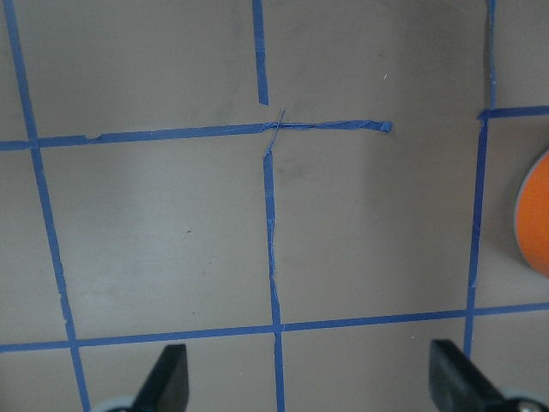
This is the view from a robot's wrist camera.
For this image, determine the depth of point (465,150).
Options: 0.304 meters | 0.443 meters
0.443 meters

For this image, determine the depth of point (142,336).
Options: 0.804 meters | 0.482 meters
0.482 meters

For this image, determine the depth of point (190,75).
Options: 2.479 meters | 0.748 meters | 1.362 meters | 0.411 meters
0.411 meters

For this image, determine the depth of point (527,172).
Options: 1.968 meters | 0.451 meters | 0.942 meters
0.451 meters

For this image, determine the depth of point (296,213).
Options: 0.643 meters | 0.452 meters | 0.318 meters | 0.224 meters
0.452 meters

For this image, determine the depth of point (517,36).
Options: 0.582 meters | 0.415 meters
0.415 meters

